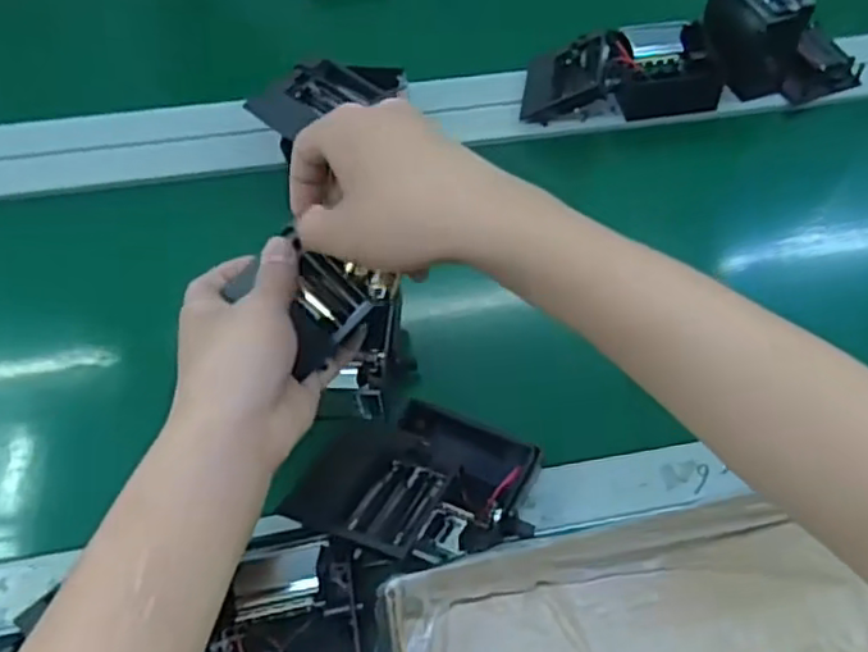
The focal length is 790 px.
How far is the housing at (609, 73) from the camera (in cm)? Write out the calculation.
Endpoints: (522, 96), (722, 78)
Actual span ≈ 17.5 cm
Span in the image = sqrt((722 - 522)^2 + (96 - 78)^2) = 201 px
Depth = focal length * actual span / span in the image = 790 * 17.5 / 201 = 68.8 cm
